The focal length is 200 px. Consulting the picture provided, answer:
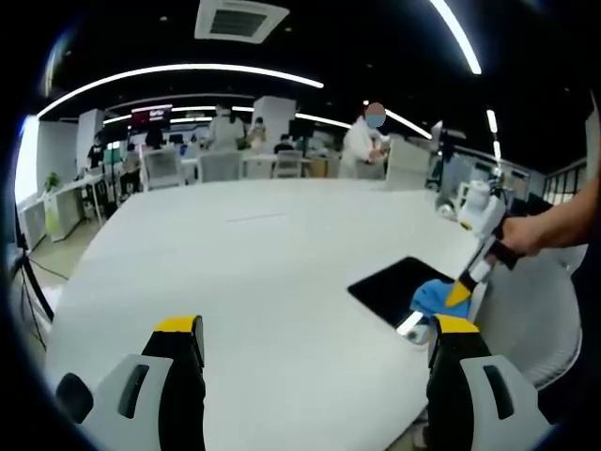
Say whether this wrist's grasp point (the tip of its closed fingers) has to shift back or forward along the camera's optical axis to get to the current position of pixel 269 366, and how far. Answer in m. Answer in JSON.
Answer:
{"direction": "forward", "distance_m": 0.053}

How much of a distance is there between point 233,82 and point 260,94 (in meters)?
0.813

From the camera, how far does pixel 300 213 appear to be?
0.651 meters

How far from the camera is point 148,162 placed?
1409 millimetres

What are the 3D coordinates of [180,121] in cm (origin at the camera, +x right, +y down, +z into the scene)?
(-327.6, -267.8, 368.8)

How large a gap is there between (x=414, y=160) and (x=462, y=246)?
1.061 m

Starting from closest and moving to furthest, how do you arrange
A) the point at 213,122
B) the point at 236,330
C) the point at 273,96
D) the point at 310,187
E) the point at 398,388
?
the point at 398,388, the point at 236,330, the point at 310,187, the point at 213,122, the point at 273,96

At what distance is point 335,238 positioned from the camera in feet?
1.662

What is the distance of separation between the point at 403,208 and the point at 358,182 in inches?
23.22

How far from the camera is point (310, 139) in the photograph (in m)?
4.677

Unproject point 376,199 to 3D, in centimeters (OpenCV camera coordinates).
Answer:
(33.0, -14.3, 96.3)

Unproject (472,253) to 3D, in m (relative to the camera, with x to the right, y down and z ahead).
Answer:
(0.531, 0.082, 0.489)

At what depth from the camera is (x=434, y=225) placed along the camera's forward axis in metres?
0.709

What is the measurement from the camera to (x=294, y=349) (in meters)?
0.203

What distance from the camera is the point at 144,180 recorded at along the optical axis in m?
1.449

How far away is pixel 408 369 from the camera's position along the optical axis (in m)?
0.174

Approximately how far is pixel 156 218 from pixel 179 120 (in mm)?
4983

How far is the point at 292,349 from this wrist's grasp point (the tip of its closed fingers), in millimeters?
124

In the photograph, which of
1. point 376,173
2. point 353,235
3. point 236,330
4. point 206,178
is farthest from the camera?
point 376,173

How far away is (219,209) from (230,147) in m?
2.003

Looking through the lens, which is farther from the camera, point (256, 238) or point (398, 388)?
point (256, 238)

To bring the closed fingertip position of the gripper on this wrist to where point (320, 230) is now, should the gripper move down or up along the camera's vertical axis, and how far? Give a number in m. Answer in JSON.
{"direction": "up", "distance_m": 0.043}

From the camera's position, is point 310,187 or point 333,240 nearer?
point 333,240

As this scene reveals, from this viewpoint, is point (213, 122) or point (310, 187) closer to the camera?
point (310, 187)

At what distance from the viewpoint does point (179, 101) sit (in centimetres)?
338.1

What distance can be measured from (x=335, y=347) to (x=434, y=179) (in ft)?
7.597

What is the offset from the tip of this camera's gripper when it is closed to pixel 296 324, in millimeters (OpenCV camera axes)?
(-17, 77, 117)
